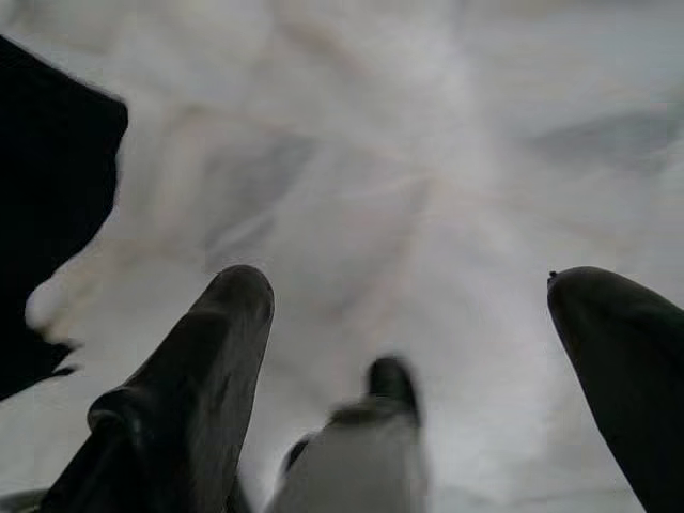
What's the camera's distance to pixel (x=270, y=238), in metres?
0.628 m.

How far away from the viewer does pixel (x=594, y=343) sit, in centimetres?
8.4 cm.

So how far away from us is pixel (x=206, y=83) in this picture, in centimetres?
72.4 cm.

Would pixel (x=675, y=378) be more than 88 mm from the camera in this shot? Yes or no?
No.

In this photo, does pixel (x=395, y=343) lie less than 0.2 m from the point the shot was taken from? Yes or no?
No.

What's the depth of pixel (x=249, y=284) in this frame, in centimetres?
9.5 cm.

